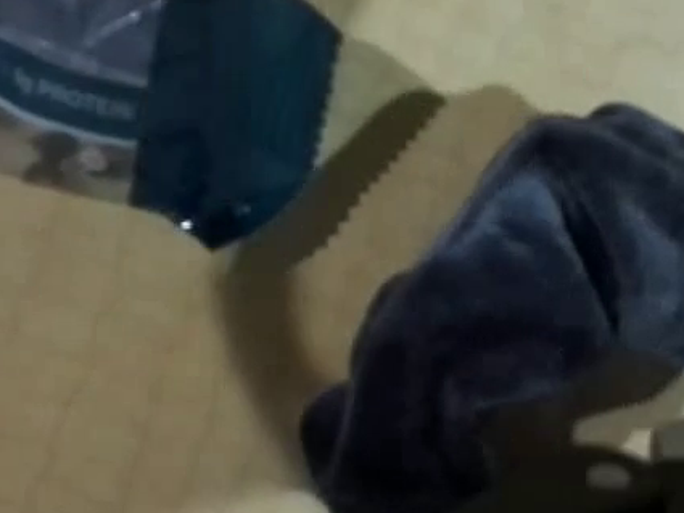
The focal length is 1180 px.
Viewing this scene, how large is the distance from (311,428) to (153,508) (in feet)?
0.125

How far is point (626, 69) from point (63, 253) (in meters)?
0.103

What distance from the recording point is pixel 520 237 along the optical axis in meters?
0.177

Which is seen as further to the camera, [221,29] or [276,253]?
[276,253]

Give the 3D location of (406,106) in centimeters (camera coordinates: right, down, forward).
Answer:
(1.2, -2.6, 20.9)

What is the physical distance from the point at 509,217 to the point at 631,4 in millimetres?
54

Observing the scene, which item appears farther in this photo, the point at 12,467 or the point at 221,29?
the point at 12,467

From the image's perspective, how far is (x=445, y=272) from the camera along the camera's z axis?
181mm

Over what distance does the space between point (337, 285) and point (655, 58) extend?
70 millimetres

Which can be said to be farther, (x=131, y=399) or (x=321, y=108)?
(x=131, y=399)

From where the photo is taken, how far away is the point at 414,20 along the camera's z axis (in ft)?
0.677

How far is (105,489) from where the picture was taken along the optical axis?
0.222m

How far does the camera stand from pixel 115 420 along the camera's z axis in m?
0.220

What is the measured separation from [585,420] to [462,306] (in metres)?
0.043

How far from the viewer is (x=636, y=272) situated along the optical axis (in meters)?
0.171

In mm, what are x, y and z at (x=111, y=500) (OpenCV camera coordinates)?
(-40, 44, 222)

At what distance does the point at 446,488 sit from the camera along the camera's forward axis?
0.189 metres

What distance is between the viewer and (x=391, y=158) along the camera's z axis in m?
0.210

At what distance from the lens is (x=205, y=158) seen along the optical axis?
19.9 cm

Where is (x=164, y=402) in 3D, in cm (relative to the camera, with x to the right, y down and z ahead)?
(-3.0, 2.6, 21.9)
